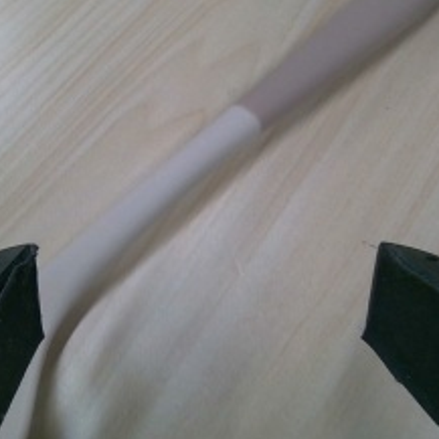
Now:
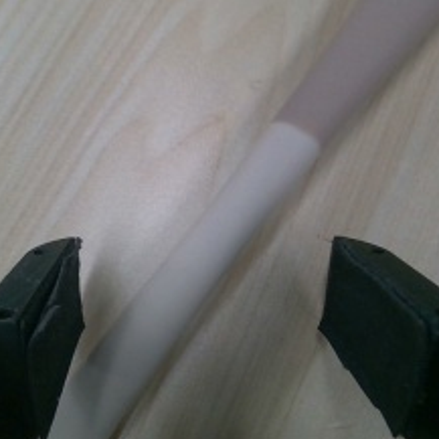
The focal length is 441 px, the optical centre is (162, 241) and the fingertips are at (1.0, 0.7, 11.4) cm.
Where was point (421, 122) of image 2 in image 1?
[343, 128]
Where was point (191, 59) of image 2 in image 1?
[189, 70]
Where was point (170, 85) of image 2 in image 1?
[172, 85]
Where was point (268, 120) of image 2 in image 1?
[229, 106]
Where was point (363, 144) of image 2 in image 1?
[297, 134]
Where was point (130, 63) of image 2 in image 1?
[147, 68]
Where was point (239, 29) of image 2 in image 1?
[226, 55]
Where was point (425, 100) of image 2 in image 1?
[349, 114]
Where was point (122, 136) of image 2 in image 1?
[133, 112]
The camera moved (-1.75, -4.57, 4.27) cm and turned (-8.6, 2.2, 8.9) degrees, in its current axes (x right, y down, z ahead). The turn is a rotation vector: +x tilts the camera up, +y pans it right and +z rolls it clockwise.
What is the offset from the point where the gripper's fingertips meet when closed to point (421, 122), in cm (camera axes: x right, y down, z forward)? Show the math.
In image 1: (343, 128)
Lens distortion: small
Without the rotation = (343, 128) rotated by (8.6, -2.2, -8.9) degrees = (308, 29)
Disparity in x = 308 - 421 = -113 px
Pixels from centre = 308 - 162 = 146 px
Depth = (focal length * move right - pixels from centre * move ahead) / disparity = (441 * (-1.75) - 146 * 4.27) / (-113) = (-771.75 - 623.42) / (-113) = -1395.17 / (-113) = 12.3 cm
Right of the camera = (x - centre x) * depth / focal length = (421 - 162) * 12.3 / 441 = 7.2 cm
Down from the camera = (y - centre y) * depth / focal length = (122 - 241) * 12.3 / 441 = -3.3 cm
Offset = (right, down, depth) - fingertips = (7.2, -3.3, 12.3) - (1.0, 0.7, 11.4) = (6.2, -4.0, 0.9) cm
Would closing now pinch that exact spot? no
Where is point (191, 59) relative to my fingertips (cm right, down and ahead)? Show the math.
In image 1: (189, 70)
Lens distortion: small
Without the rotation = (189, 70) rotated by (8.6, -2.2, -8.9) degrees = (139, -12)
Disparity in y = -12 - 59 = -71 px
Pixels from centre = -12 - 241 = -253 px
Depth = (focal length * move down - pixels from centre * move ahead) / disparity = (441 * (-4.57) - (-253) * 4.27) / (-71) = (-2015.37 - (-1080.31)) / (-71) = -935.06 / (-71) = 13.2 cm
Right of the camera = (x - centre x) * depth / focal length = (191 - 162) * 13.2 / 441 = 0.9 cm
Down from the camera = (y - centre y) * depth / focal length = (59 - 241) * 13.2 / 441 = -5.4 cm
Offset = (right, down, depth) - fingertips = (0.9, -5.4, 13.2) - (1.0, 0.7, 11.4) = (-0.1, -6.1, 1.8) cm
Would closing now pinch that exact spot? no
